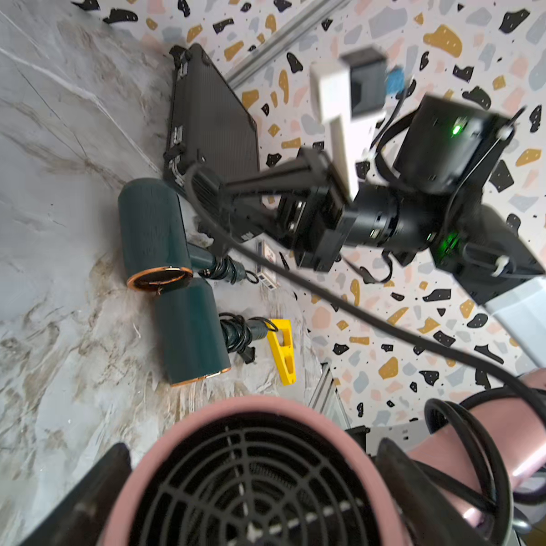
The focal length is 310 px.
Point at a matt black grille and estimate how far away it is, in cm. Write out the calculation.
Location: (254, 482)
Opposite edges: (152, 479), (357, 478)
Apparent size = sqrt((357 - 152)^2 + (479 - 478)^2) = 205 px
Actual size: about 4.9 cm
Depth = focal length * actual size / apparent size = 310 * 4.9 / 205 = 7.4 cm
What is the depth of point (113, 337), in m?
0.33
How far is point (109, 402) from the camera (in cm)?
30.7
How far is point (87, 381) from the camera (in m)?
0.29
